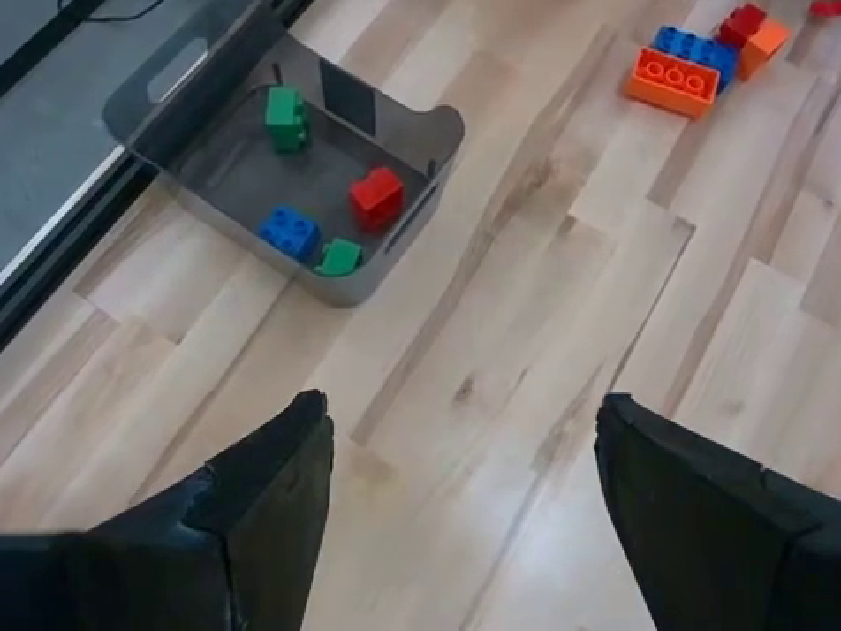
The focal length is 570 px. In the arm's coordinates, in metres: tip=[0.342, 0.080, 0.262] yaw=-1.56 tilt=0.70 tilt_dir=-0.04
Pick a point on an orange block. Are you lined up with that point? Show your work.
Orange block: pixel (670, 82)
Going straight down, the gripper lands at: (417, 495)
Error right in the image ≈ 0.195 m
Error up in the image ≈ 0.301 m
Image right, in the arm's axes = (cos(yaw), sin(yaw)) = (cos(-1.56), sin(-1.56)) = (0.011, -1.000)
Image up, in the arm's axes = (-sin(yaw), cos(yaw)) = (1.000, 0.011)
Move = error right × image right + error up × image up = 0.195 × (0.011, -1.000) + 0.301 × (1.000, 0.011) = (0.303, -0.192) m
Goal = tip + move = (0.342, 0.080) + (0.303, -0.192) = (0.645, -0.112) m
Distance to move = √(0.303² + (-0.192)²) = 0.359 m
Lined up (within 0.02 m)? 0.359 ≥ 0.02, so no
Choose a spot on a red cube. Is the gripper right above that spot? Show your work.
Red cube: pixel (377, 191)
Going straight down, the gripper lands at: (417, 495)
Error right in the image ≈ -0.028 m
Error up in the image ≈ 0.195 m
Image right, in the arm's axes = (cos(yaw), sin(yaw)) = (cos(-1.56), sin(-1.56)) = (0.011, -1.000)
Image up, in the arm's axes = (-sin(yaw), cos(yaw)) = (1.000, 0.011)
Move = error right × image right + error up × image up = -0.028 × (0.011, -1.000) + 0.195 × (1.000, 0.011) = (0.195, 0.030) m
Goal = tip + move = (0.342, 0.080) + (0.195, 0.030) = (0.537, 0.110) m
Distance to move = √(0.195² + 0.030²) = 0.197 m
Lined up (within 0.02 m)? 0.197 ≥ 0.02, so no
